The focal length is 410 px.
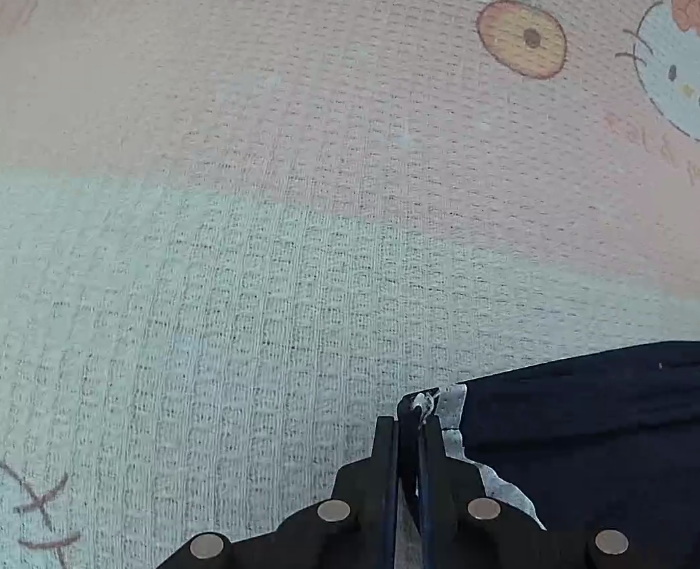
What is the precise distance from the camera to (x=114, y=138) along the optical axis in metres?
0.149

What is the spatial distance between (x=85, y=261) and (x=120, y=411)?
55mm

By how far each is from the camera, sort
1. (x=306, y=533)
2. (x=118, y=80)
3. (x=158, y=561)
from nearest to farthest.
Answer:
(x=306, y=533) < (x=158, y=561) < (x=118, y=80)

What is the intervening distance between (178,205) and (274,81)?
0.235ft

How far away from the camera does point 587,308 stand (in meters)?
0.163

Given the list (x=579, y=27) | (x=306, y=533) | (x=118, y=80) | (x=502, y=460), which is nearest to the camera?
(x=306, y=533)

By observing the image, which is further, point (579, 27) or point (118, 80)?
point (579, 27)

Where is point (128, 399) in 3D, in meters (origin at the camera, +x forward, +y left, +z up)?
(0.111, 0.070, -0.033)

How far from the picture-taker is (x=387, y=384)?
0.131 metres

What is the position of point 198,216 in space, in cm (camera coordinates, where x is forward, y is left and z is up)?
(14.2, 5.6, 2.5)

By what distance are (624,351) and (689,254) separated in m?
0.123

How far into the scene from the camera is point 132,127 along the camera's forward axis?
0.498 ft

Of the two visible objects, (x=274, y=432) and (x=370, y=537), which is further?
(x=274, y=432)

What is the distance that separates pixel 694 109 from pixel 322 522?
0.407m

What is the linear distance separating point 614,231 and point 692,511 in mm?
156

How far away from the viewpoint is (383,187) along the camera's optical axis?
0.539ft

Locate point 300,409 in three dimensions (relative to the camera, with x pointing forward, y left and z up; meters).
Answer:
(0.122, 0.016, -0.038)

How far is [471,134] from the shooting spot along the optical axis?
18.7 cm

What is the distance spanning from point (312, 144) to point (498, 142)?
9.4 cm

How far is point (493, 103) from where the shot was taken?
0.643 feet

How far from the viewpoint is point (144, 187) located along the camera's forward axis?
0.469 ft

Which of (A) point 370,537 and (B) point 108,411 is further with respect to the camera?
(B) point 108,411

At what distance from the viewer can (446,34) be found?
0.189 m
